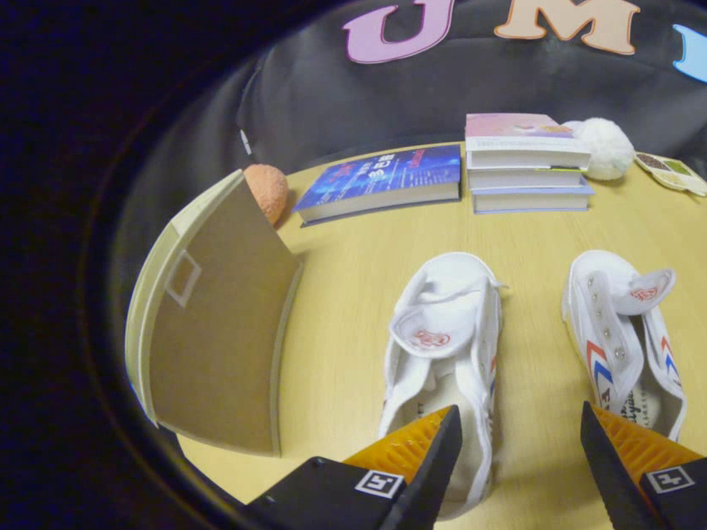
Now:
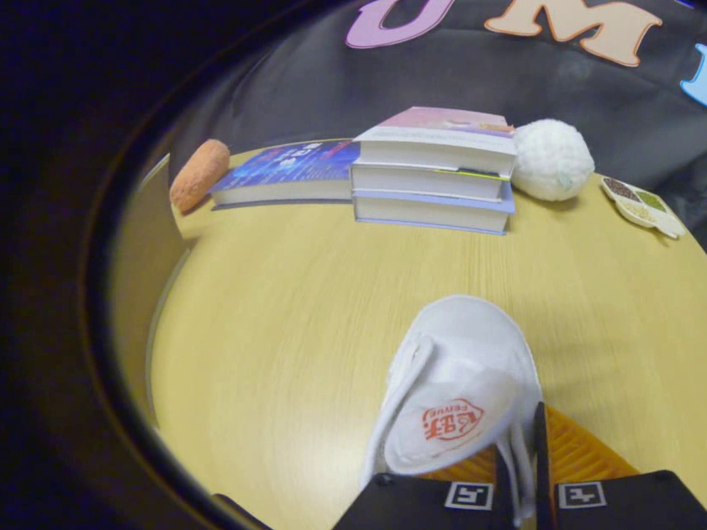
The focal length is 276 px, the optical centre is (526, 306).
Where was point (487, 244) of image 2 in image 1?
[579, 218]
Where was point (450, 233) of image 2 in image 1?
[551, 214]
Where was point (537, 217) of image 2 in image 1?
[602, 193]
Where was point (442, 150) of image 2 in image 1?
[535, 154]
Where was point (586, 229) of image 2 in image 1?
[639, 198]
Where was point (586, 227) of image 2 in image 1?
[638, 196]
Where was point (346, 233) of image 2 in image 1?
[473, 224]
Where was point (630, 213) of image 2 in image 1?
[665, 181]
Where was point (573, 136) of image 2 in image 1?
[615, 129]
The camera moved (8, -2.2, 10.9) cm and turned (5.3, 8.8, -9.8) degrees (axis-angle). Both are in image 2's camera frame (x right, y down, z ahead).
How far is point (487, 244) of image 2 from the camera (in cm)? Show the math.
Same point in image 1: (579, 218)
Lens distortion: too large to triangulate
Depth by eye ≈ 27.8 cm
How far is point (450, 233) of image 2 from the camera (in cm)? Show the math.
Same point in image 1: (551, 214)
Lens distortion: too large to triangulate
Depth by eye ≈ 27.3 cm
